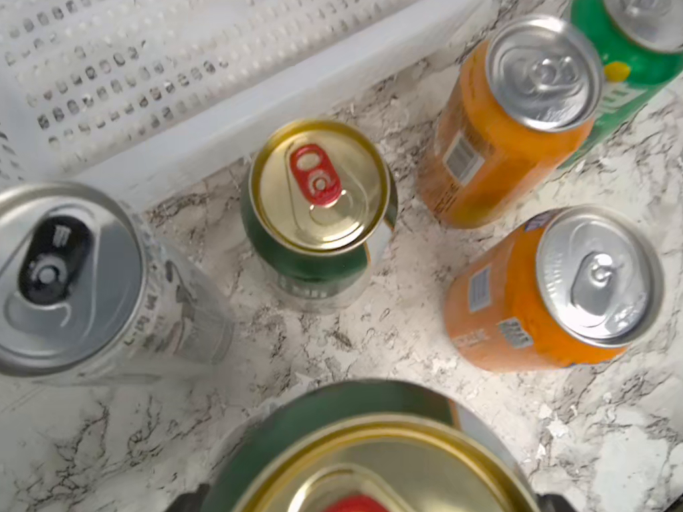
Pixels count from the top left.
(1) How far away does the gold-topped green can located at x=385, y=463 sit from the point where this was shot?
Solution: approximately 2.8 inches
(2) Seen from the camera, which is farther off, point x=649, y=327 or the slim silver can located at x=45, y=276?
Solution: point x=649, y=327
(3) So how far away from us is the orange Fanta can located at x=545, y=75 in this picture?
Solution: approximately 7.7 inches
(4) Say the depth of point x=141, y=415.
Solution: approximately 10.2 inches
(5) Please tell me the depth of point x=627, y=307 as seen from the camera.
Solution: approximately 6.9 inches
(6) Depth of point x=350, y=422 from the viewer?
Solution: approximately 2.8 inches
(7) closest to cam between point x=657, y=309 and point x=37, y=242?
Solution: point x=37, y=242
